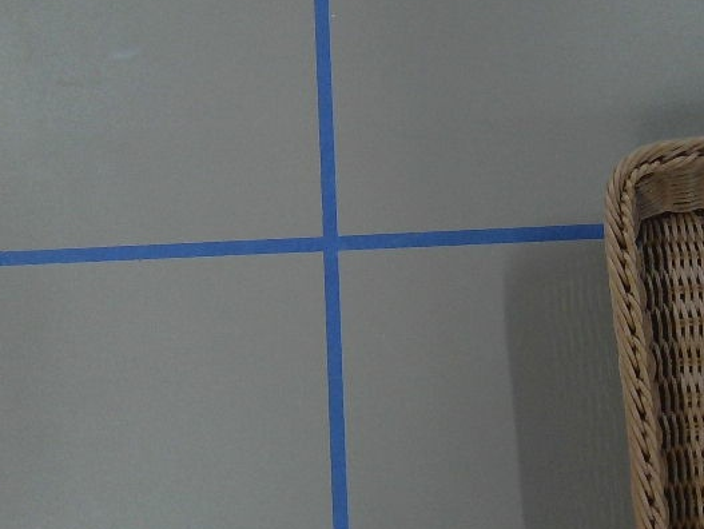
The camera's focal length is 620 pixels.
Tell me the distance from the viewpoint to the spot at (x=691, y=414). Use centimetres. Leave out the unit.
Answer: 38.4
Given the spot at (x=652, y=490) and the spot at (x=672, y=430), return the one closer to the camera.
Answer: spot at (x=652, y=490)
How far does the spot at (x=54, y=478) lie from the point of view of this shot (centimetres)? Leave out the unit.
Answer: 41.3
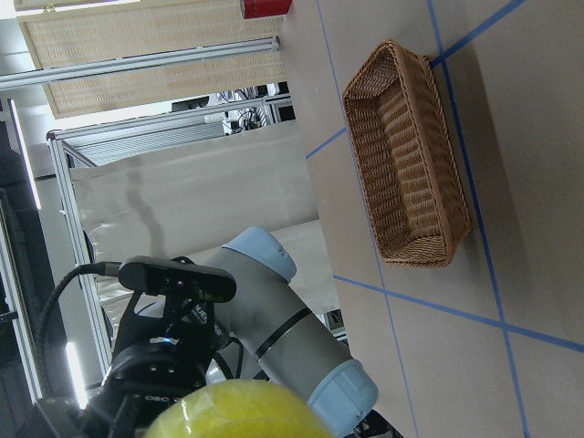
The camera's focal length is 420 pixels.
Tell me the distance from the viewpoint to the spot at (x=320, y=56). Use centimetres. Leave out the unit.
Answer: 105.1
Given the spot at (x=127, y=94) and the spot at (x=442, y=23), return the one closer to the camera.
Answer: spot at (x=442, y=23)
How far does the spot at (x=554, y=382) lie from the point of view of this shot (centimetres)? Leave out the unit.
Answer: 53.7
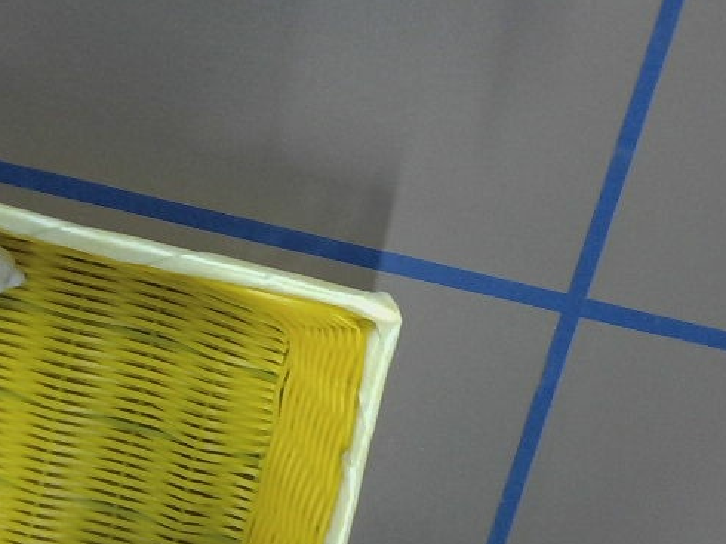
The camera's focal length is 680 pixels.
Tell me the distance from the viewpoint to the spot at (x=8, y=393). Use centimetres. Leave out the unit.
Answer: 32.2
How far does the spot at (x=417, y=488) lie from the point of view of this shot (centimetres)? Leave out the unit.
Answer: 36.2
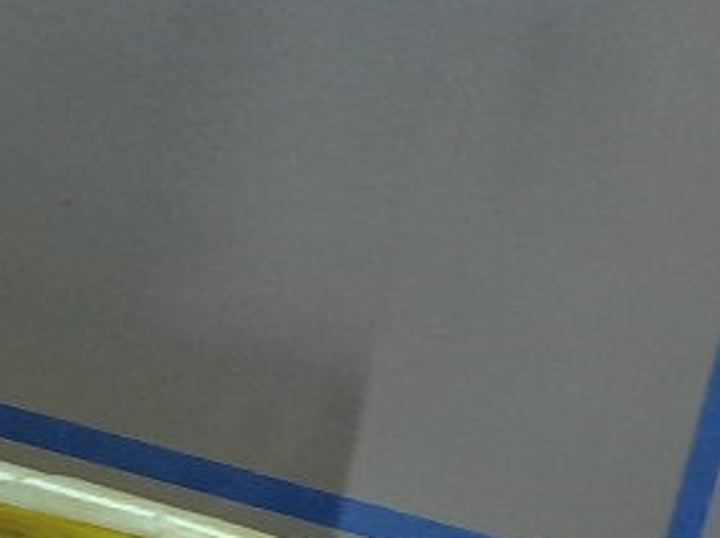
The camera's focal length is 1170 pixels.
Tell me the distance from the viewpoint to the spot at (x=504, y=529). Use centimetres. Leave out the unit.
Answer: 35.5
How far does the spot at (x=466, y=104) lie from the point of view of this shot (centimetres)? Leave out the unit.
Answer: 36.0
